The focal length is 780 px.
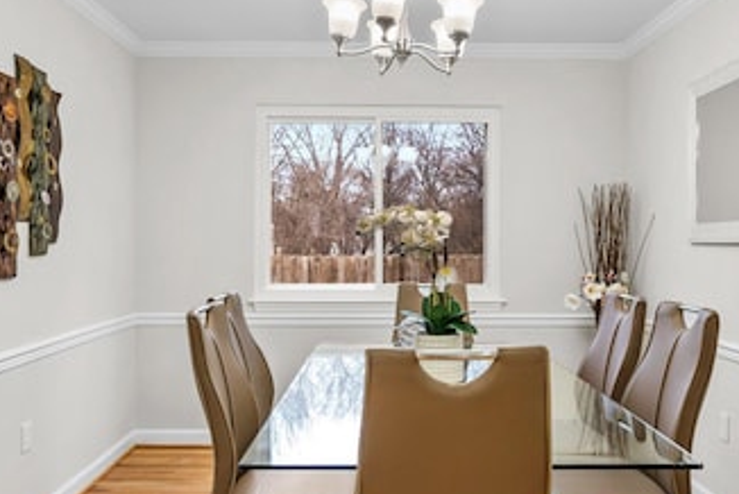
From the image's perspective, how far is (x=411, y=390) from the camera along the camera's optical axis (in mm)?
1543

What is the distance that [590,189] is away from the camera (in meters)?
4.76

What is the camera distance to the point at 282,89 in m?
4.77

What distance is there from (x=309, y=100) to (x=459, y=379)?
268 centimetres

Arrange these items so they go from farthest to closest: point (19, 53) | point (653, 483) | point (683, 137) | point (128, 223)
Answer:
point (128, 223)
point (683, 137)
point (19, 53)
point (653, 483)

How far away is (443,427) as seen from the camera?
1.55 m

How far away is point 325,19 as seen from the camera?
4.16m

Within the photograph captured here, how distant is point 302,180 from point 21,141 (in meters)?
1.90

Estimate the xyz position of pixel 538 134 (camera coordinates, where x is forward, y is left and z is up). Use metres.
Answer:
(4.76, -1.04, 0.69)

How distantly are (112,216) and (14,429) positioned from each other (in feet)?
4.93

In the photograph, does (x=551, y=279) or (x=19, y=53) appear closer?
(x=19, y=53)

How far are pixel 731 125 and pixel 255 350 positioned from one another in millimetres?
2254

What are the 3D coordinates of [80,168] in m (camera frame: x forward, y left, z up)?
(3.91, 1.44, 0.39)

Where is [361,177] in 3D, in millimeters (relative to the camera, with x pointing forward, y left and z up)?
(4839, 47, 428)

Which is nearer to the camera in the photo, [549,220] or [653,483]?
[653,483]

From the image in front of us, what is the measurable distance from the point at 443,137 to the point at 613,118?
1049 mm

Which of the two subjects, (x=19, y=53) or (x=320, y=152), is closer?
(x=19, y=53)

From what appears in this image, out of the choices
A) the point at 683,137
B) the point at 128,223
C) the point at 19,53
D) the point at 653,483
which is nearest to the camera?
the point at 653,483

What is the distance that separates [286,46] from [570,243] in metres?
2.10

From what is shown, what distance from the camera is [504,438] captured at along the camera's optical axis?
1.56 meters

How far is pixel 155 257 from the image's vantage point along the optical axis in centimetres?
478

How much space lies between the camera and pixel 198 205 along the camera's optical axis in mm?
4778

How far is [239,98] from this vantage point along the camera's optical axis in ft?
15.7
